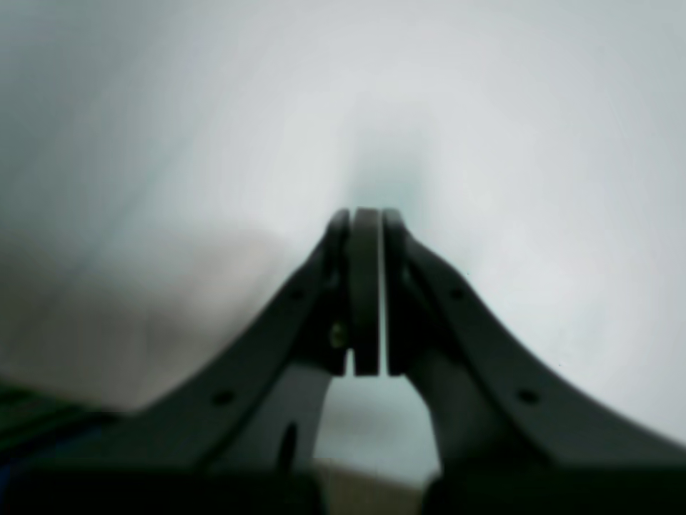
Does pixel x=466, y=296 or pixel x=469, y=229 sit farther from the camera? pixel x=469, y=229
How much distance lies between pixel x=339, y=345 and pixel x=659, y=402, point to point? ~6.9 inches
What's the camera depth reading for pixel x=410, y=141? ~7.0 inches
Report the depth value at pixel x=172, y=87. ~7.0 inches
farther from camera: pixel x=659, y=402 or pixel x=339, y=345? pixel x=659, y=402
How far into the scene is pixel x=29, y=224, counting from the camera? ~6.7 inches
